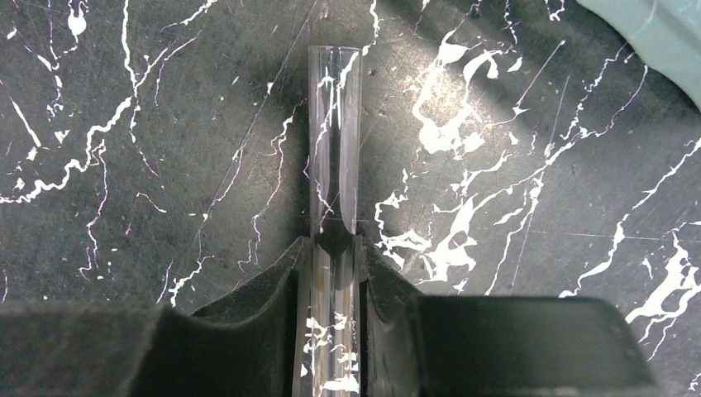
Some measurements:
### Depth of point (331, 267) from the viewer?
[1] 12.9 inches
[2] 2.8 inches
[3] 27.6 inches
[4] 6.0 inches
[4]

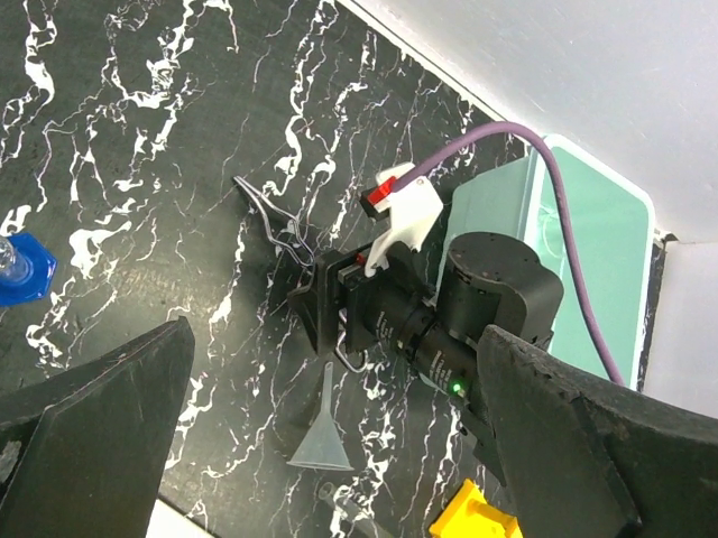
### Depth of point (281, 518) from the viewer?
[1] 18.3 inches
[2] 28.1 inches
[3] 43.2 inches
[1]

